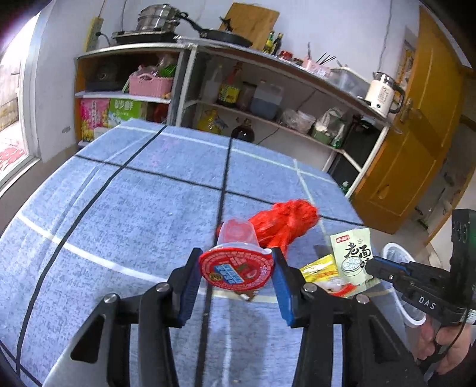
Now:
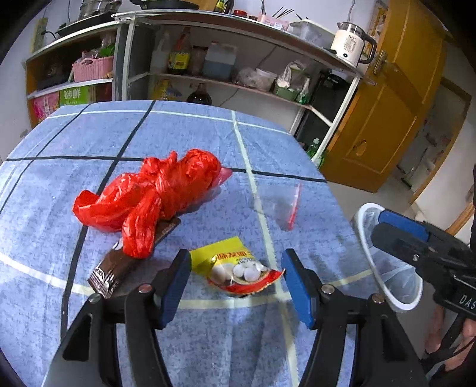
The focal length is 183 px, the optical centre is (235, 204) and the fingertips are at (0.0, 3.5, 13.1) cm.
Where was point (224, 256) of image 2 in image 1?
[320, 275]
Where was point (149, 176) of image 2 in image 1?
[283, 215]
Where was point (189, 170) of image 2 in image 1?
[306, 215]
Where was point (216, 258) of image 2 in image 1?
[315, 276]
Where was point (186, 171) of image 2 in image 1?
[302, 215]
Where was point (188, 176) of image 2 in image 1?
[303, 219]
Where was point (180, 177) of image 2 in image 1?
[299, 219]
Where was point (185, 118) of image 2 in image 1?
[262, 162]
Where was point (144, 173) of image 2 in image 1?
[279, 213]
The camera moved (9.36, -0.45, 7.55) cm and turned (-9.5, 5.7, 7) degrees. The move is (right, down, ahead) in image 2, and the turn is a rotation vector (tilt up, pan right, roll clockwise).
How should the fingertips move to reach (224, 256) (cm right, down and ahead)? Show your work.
Same point in image 1: (320, 275)
Lens distortion: too large to triangulate
Depth by eye ~ 11.7 cm
Right of the camera = (x - centre x) * depth / focal length = (224 - 235) * 11.7 / 183 = -0.7 cm
Down from the camera = (y - centre y) * depth / focal length = (256 - 204) * 11.7 / 183 = 3.3 cm
Offset = (right, down, depth) - fingertips = (-0.7, 3.3, 11.7) - (0.0, 3.5, 13.1) = (-0.7, -0.2, -1.4) cm
Between the fingers? yes
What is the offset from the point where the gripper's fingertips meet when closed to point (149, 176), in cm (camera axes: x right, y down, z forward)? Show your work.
Same point in image 1: (283, 215)
Lens distortion: too large to triangulate
Depth by eye ~ 12.1 cm
Right of the camera ~ -6.2 cm
Down from the camera ~ -2.0 cm
Offset = (right, down, depth) - fingertips = (-6.2, -2.0, 12.1) - (0.0, 3.5, 13.1) = (-6.2, -5.5, -1.0) cm
Between the fingers? no
